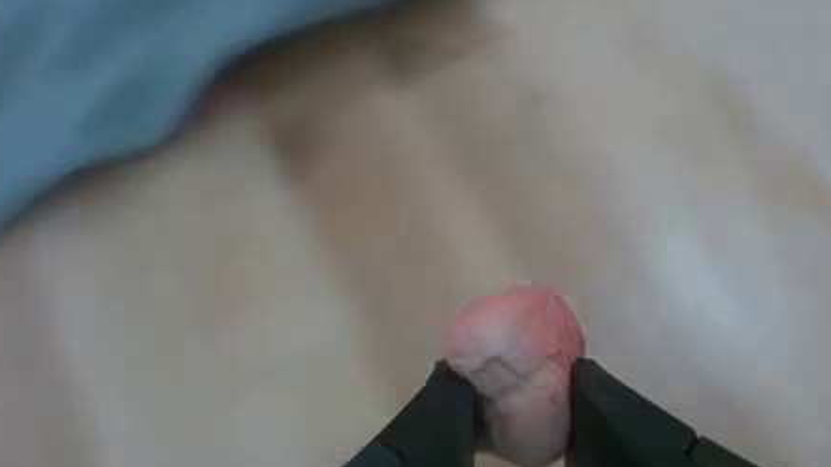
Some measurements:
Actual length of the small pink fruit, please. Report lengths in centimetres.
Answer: 2.8 cm
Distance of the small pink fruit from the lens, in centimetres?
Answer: 9.6 cm
